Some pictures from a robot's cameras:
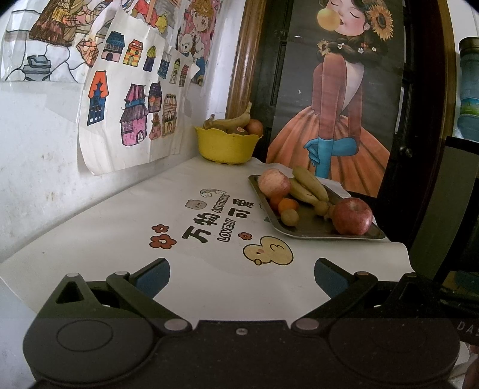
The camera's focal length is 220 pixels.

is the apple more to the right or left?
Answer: right
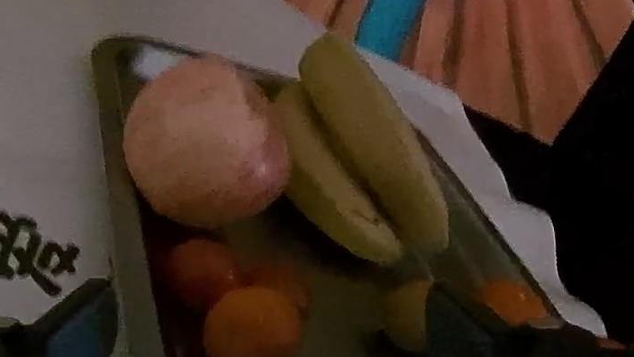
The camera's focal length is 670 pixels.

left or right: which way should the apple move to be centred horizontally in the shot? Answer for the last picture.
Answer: right
